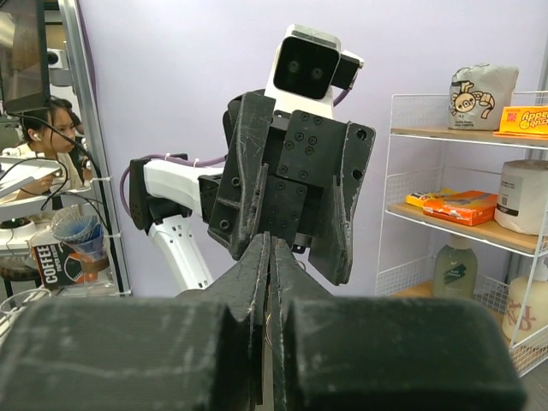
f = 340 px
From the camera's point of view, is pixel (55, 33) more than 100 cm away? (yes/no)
no
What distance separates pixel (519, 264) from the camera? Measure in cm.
86.8 cm
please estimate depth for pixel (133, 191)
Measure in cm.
54.1 cm
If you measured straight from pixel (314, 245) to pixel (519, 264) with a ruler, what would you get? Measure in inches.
35.8 in
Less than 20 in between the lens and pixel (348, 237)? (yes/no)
yes
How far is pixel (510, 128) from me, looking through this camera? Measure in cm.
53.4 cm
